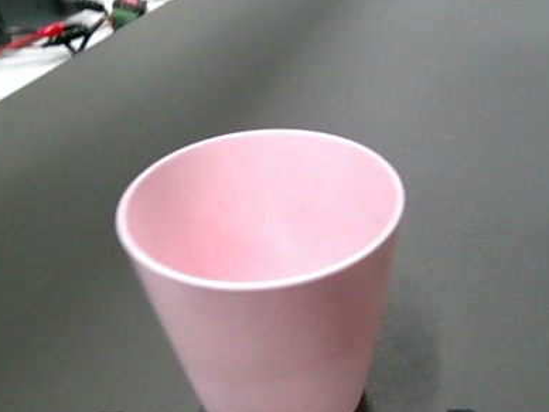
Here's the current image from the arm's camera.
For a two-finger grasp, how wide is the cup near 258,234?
0.068 m
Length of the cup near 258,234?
0.096 m
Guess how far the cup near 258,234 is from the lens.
0.193 m
